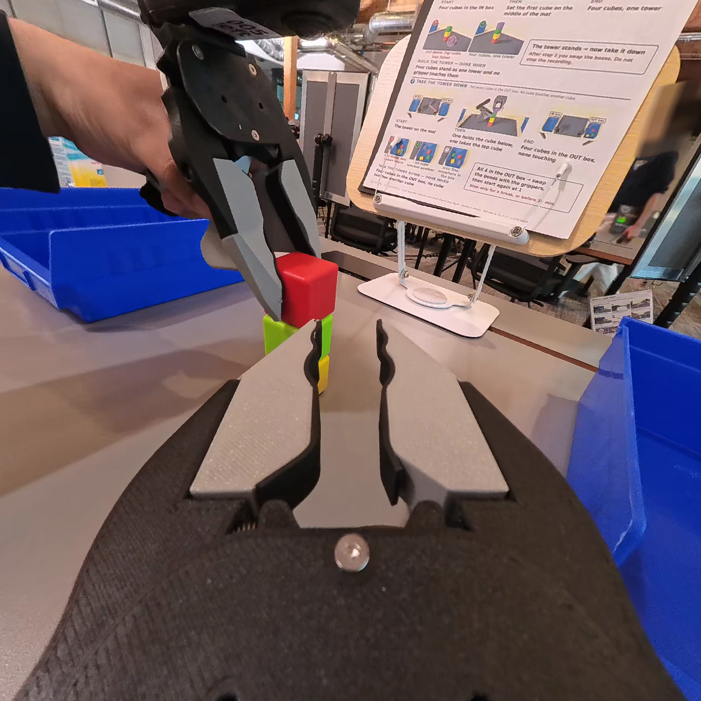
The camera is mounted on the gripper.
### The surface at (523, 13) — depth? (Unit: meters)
0.349

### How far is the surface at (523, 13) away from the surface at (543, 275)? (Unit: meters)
1.531

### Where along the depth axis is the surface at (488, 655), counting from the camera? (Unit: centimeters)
4.0

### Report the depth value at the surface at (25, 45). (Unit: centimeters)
16.6

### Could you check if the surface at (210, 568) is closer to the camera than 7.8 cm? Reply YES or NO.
YES

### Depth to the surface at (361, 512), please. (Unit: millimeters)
197

